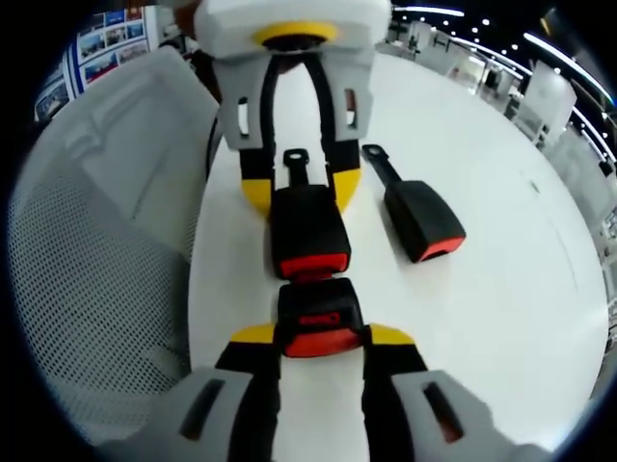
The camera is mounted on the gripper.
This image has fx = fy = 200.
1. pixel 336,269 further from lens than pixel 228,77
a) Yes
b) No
a
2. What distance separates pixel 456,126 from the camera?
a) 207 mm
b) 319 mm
b
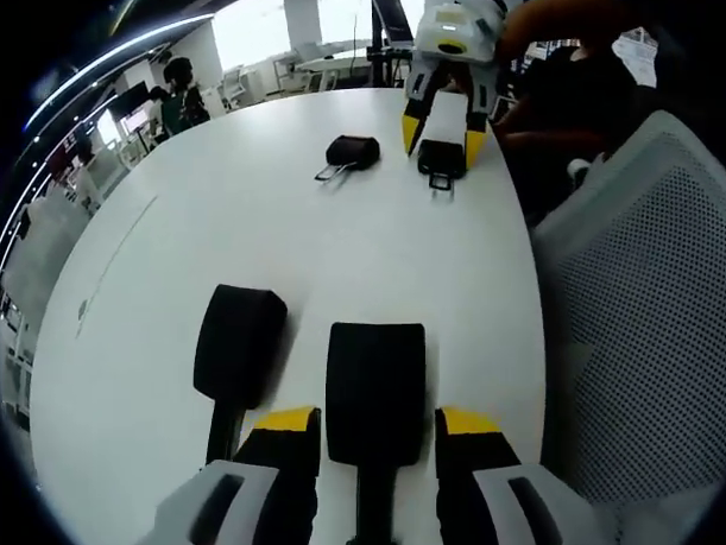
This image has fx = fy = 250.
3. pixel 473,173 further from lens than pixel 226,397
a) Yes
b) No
a
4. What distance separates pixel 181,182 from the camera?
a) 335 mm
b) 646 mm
a
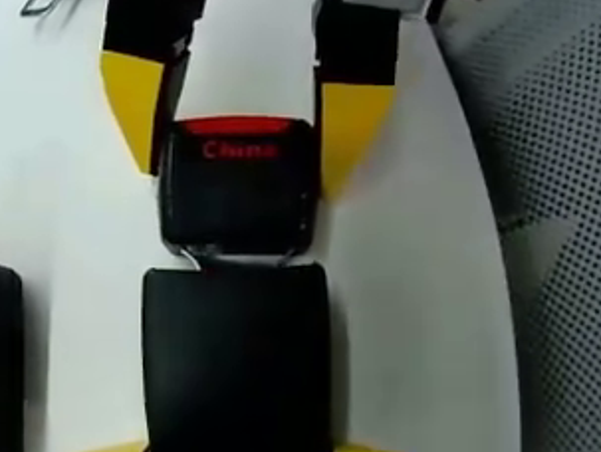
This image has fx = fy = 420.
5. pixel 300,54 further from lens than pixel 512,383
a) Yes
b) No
a
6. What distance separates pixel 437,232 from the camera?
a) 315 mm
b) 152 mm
b
